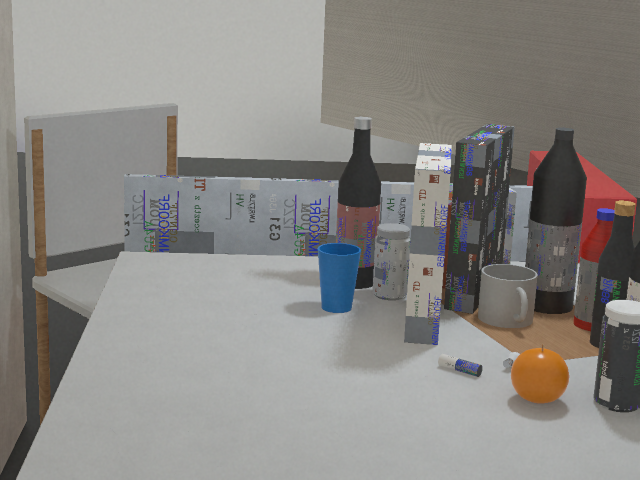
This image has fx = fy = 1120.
[request] What's the camera depth reading for the mug at <507, 295>? Tell me briefly.
[reply] Roughly 1.82 m from the viewpoint.
[request] What's the extra depth of the bottle at <360, 202> beyond the jar at <619, 358>? Tell me briefly.
[reply] Just about 0.45 m.
[request] depth from camera for the point at <365, 141>
Tell me briefly.
[reply] Roughly 1.95 m.
[request] Is the point at <625, 411> or the point at <517, 245> the nearer one? Tell me briefly.
[reply] It's the point at <625, 411>.
[request] Which object, the point at <519, 257> or the point at <602, 288>, has more distance to the camera? Tell me briefly.
[reply] The more distant is the point at <519, 257>.
[request] What's the range from the camera to the point at <314, 268>? Tell me briefly.
[reply] The camera is 2.10 m from the point at <314, 268>.
[request] The bottle at <360, 202> from the jar at <619, 358>, distance? Tell me briefly.
[reply] roughly 0.60 m
